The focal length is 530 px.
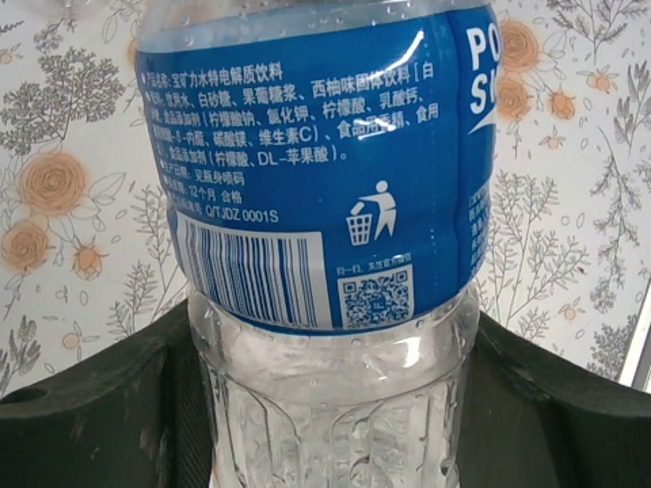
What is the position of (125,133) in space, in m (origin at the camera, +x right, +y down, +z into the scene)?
(-0.128, -0.071, 0.338)

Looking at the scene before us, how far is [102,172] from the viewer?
33.2cm

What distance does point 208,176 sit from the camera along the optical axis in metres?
0.078

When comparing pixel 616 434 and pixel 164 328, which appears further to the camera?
pixel 164 328

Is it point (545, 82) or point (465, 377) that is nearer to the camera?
point (465, 377)

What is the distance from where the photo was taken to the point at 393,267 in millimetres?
79

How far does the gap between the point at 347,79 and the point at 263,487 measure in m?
0.082

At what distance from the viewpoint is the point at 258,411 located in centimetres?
9.7

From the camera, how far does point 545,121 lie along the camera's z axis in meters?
0.370

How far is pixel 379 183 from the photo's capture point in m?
0.073

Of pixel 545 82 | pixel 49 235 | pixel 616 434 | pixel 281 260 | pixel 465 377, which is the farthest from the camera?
pixel 545 82

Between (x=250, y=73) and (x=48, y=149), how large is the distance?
31.2cm

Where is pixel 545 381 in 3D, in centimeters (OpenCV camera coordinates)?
(3.5, 2.2, 8.5)

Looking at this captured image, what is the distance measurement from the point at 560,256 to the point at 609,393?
300 mm

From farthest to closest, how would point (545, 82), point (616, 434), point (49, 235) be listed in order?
point (545, 82)
point (49, 235)
point (616, 434)

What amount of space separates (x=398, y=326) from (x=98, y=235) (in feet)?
0.937

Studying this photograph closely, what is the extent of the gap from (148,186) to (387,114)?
0.952 feet

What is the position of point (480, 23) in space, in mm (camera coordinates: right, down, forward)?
(22, -32, 75)

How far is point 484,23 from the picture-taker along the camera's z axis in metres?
0.077

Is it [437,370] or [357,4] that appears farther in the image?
[437,370]

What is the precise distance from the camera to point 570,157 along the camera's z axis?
1.204 ft

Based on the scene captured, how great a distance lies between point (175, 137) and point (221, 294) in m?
0.026

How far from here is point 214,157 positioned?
75 millimetres
